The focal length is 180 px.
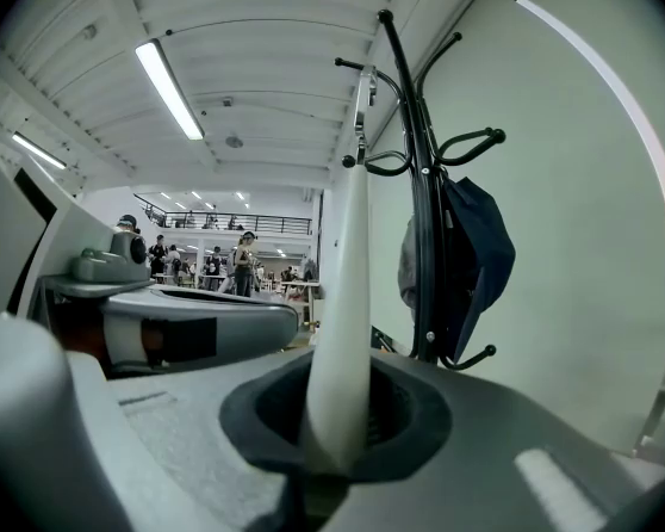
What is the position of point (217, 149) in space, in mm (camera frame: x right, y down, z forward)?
(-1734, -1703, 2128)

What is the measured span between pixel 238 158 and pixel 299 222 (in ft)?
5.726

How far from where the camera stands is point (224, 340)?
7.6cm

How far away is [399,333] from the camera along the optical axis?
112.1 cm

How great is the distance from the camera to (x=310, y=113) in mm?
1622

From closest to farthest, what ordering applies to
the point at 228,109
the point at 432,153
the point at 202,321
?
the point at 202,321 < the point at 432,153 < the point at 228,109

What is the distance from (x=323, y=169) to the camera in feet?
8.981

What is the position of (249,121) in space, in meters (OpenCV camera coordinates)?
(-1.002, -1.697, 1.662)

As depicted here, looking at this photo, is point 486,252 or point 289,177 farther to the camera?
point 289,177

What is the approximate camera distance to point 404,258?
0.360 metres

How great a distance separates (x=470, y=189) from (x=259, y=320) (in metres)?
0.311

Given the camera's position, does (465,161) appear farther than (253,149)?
No

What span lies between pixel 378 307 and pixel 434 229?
4.382 ft

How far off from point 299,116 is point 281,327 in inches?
92.58

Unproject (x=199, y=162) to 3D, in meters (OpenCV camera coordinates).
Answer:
(-2.293, -1.725, 2.412)

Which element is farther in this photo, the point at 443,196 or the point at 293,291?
the point at 293,291

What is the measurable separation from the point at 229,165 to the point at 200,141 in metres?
0.692

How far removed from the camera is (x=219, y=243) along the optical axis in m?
3.723

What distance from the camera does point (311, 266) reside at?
11.657 ft

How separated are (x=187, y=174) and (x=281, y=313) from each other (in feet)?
12.457

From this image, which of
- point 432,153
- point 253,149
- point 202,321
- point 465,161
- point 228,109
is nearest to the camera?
point 202,321

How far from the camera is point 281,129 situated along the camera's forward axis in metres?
1.851

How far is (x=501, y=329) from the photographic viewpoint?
46.4 centimetres
